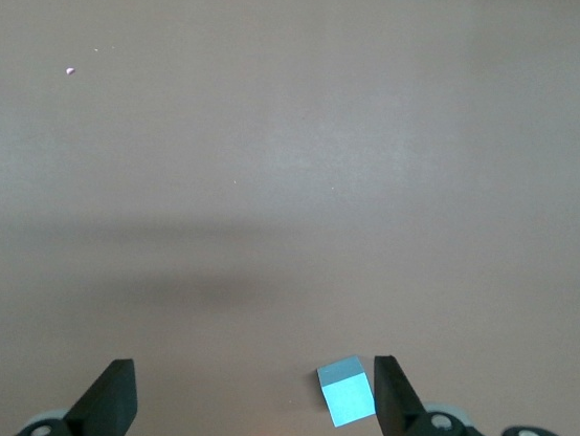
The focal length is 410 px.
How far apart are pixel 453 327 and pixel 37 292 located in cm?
59.8

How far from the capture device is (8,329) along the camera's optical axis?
22.26 inches

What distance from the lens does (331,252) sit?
0.576 m

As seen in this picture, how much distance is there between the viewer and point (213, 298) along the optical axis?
22.60 inches

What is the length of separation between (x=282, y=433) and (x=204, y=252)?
29.0cm

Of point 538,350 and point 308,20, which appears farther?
point 538,350

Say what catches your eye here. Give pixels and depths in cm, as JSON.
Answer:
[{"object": "spare cyan foam cube", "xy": [346, 391], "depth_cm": 53.4}]

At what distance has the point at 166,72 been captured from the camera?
0.548m

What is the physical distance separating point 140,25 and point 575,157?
2.088ft

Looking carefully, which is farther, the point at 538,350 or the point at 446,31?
the point at 538,350

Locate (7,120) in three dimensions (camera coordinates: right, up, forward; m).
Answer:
(-0.388, 0.135, 0.544)

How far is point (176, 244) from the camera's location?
1.858 ft

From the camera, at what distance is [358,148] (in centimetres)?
56.6

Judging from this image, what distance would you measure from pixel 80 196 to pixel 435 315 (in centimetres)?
53.1

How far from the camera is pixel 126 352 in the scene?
57.5 centimetres

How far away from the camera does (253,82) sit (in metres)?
0.554

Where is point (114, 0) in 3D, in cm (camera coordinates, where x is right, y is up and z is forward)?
(-23.8, 29.5, 53.8)
